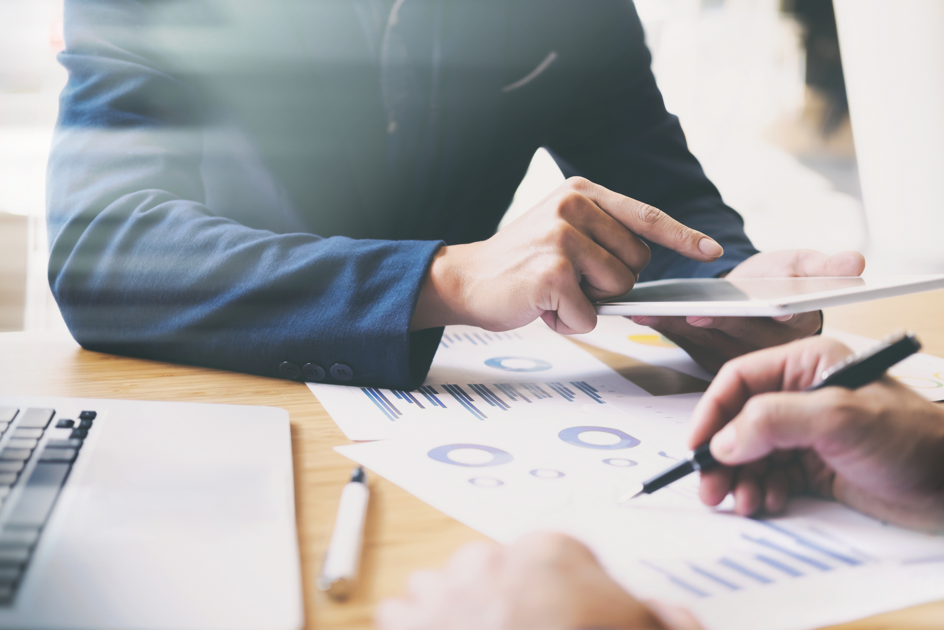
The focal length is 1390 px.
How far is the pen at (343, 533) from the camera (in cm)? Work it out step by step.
Edge pixels: (364, 471), (330, 597)
True size across the view ≈ 6.0 cm
Size in the image = √((364 − 330)² + (597 − 471)²) = 131 px
Distance from the camera = focal length × true size ÷ size in the image = 1390 × 6.0 ÷ 131 = 63.7 cm
